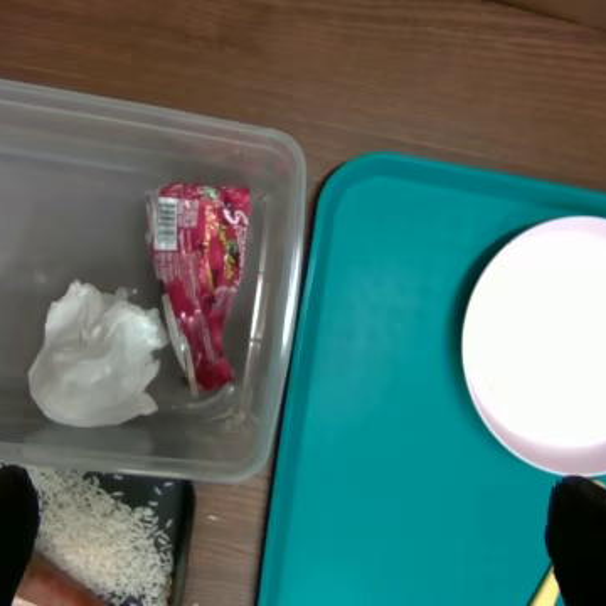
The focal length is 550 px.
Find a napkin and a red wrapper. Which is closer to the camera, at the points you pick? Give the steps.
Napkin: at (100, 356), depth ≈ 31.5 cm
Red wrapper: at (206, 278), depth ≈ 36.2 cm
Compare the depths: 31.5 < 36.2
Closer to the camera: napkin
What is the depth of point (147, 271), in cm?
37.7
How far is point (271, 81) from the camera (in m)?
0.395
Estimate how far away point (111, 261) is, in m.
0.375
